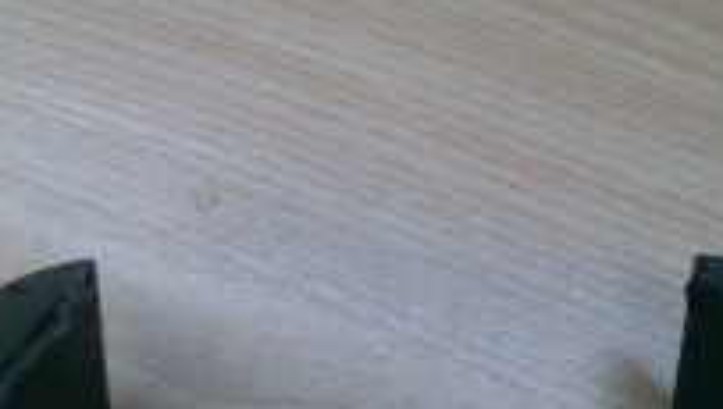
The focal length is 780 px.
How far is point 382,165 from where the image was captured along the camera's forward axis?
125 mm

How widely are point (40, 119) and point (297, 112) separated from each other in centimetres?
4.3

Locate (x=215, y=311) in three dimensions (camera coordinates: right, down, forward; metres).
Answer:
(-0.021, 0.015, 0.110)

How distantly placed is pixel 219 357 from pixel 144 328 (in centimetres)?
1.2

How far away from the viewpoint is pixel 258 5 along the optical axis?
0.471 ft

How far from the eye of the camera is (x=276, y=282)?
4.46 inches

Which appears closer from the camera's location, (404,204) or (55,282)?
(55,282)

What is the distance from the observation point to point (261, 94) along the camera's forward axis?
5.20 inches

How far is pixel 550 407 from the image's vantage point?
0.10 metres

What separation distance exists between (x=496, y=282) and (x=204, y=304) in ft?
0.14

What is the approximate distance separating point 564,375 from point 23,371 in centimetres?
7.2

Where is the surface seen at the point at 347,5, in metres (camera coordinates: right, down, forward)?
(-0.003, -0.037, 0.144)

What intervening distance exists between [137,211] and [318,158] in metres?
0.03

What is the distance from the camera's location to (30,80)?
0.432ft

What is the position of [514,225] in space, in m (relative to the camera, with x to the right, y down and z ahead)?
(0.023, 0.003, 0.120)

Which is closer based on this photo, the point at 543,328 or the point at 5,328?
the point at 5,328

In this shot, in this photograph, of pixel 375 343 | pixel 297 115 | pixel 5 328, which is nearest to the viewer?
pixel 5 328

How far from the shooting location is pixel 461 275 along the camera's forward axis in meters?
0.12

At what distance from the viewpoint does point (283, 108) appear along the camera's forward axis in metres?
0.13

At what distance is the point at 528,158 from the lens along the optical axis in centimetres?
12.7

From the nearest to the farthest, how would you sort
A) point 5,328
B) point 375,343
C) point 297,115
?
point 5,328 < point 375,343 < point 297,115

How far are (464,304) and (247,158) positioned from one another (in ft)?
0.14
